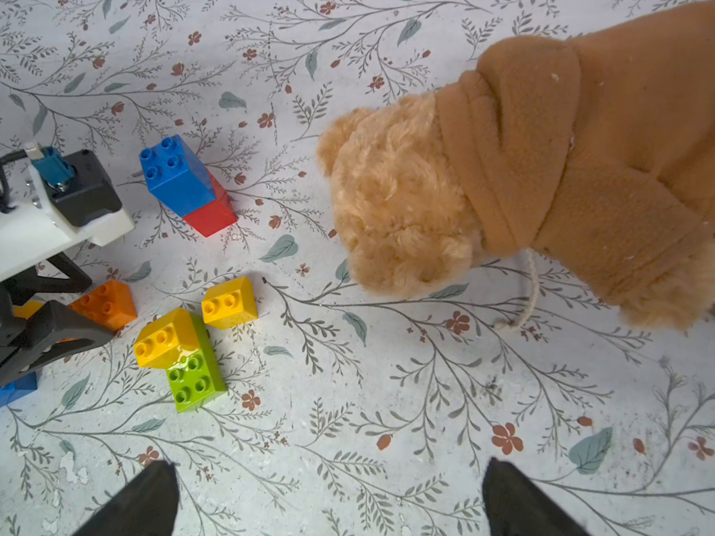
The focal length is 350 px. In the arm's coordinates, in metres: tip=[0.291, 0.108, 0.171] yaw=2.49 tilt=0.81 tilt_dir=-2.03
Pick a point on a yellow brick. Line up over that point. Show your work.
Yellow brick: pixel (166, 341)
Spot straight below the gripper: (377, 440)
Error right in the picture ≈ -0.135 m
Error up in the picture ≈ 0.058 m
Picture right, in the arm's axes = (cos(yaw), sin(yaw)) = (cos(2.49), sin(2.49)) = (-0.795, 0.606)
Picture up, in the arm's axes = (-sin(yaw), cos(yaw)) = (-0.606, -0.795)
Move = error right * picture right + error up * picture up = -0.135 * (-0.795, 0.606) + 0.058 * (-0.606, -0.795) = (0.072, -0.128) m
Target = tip + move = (0.291, 0.108) + (0.072, -0.128) = (0.363, -0.020) m
Distance to move = sqrt(0.072^2 + (-0.128)^2) = 0.147 m
Lined up already (within 0.02 m)? 0.147 >= 0.02, so no
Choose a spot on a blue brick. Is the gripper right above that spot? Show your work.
Blue brick: pixel (176, 175)
Spot straight below the gripper: (377, 440)
Error right in the picture ≈ -0.125 m
Error up in the picture ≈ 0.159 m
Picture right, in the arm's axes = (cos(yaw), sin(yaw)) = (cos(2.49), sin(2.49)) = (-0.795, 0.606)
Picture up, in the arm's axes = (-sin(yaw), cos(yaw)) = (-0.606, -0.795)
Move = error right * picture right + error up * picture up = -0.125 * (-0.795, 0.606) + 0.159 * (-0.606, -0.795) = (0.003, -0.202) m
Target = tip + move = (0.291, 0.108) + (0.003, -0.202) = (0.294, -0.094) m
Distance to move = sqrt(0.003^2 + (-0.202)^2) = 0.202 m
Lined up (within 0.02 m)? 0.202 >= 0.02, so no
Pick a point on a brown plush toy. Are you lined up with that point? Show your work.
Brown plush toy: pixel (634, 149)
Spot straight below the gripper: (377, 440)
Error right in the picture ≈ 0.129 m
Error up in the picture ≈ 0.125 m
Picture right, in the arm's axes = (cos(yaw), sin(yaw)) = (cos(2.49), sin(2.49)) = (-0.795, 0.606)
Picture up, in the arm's axes = (-sin(yaw), cos(yaw)) = (-0.606, -0.795)
Move = error right * picture right + error up * picture up = 0.129 * (-0.795, 0.606) + 0.125 * (-0.606, -0.795) = (-0.178, -0.021) m
Target = tip + move = (0.291, 0.108) + (-0.178, -0.021) = (0.113, 0.087) m
Distance to move = sqrt((-0.178)^2 + (-0.021)^2) = 0.179 m
Lined up (within 0.02 m)? 0.179 >= 0.02, so no
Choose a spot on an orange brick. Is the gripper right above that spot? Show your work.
Orange brick: pixel (103, 306)
Spot straight below the gripper: (377, 440)
Error right in the picture ≈ -0.218 m
Error up in the picture ≈ 0.091 m
Picture right, in the arm's axes = (cos(yaw), sin(yaw)) = (cos(2.49), sin(2.49)) = (-0.795, 0.606)
Picture up, in the arm's axes = (-sin(yaw), cos(yaw)) = (-0.606, -0.795)
Move = error right * picture right + error up * picture up = -0.218 * (-0.795, 0.606) + 0.091 * (-0.606, -0.795) = (0.118, -0.204) m
Target = tip + move = (0.291, 0.108) + (0.118, -0.204) = (0.409, -0.096) m
Distance to move = sqrt(0.118^2 + (-0.204)^2) = 0.236 m
Lined up (within 0.02 m)? 0.236 >= 0.02, so no
